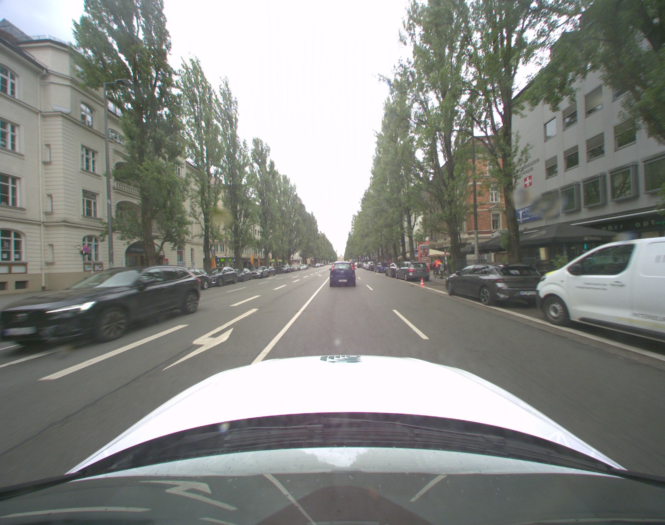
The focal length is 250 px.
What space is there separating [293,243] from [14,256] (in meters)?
56.7

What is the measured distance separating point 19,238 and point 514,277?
3362cm

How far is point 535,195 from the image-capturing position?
21934 millimetres

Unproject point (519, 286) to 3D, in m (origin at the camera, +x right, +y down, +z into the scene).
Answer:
(5.66, 0.80, 7.73)

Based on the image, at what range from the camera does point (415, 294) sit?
1164 centimetres

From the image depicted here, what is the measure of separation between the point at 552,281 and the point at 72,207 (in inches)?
1224

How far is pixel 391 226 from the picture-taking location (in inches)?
1601

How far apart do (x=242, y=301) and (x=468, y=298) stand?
368 inches

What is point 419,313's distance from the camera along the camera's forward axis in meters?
7.28

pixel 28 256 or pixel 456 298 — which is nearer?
pixel 456 298

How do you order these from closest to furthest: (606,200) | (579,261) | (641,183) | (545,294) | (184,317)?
(579,261) → (545,294) → (184,317) → (641,183) → (606,200)

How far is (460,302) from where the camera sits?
9063mm

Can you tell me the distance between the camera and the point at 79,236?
2112 cm

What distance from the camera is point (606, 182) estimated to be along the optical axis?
16.0m

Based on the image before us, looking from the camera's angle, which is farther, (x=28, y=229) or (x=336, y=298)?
(x=28, y=229)

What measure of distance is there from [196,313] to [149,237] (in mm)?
17030

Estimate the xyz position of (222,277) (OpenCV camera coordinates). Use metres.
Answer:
(-9.81, 1.40, 21.18)

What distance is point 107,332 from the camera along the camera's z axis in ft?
19.9

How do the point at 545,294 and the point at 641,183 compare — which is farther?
the point at 641,183

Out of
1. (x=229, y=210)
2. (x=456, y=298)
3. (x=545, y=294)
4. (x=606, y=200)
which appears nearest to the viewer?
(x=545, y=294)

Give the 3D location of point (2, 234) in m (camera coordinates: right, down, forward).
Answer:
(-23.58, -1.88, 17.55)

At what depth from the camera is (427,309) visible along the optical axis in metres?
7.84

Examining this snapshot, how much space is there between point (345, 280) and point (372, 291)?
260cm
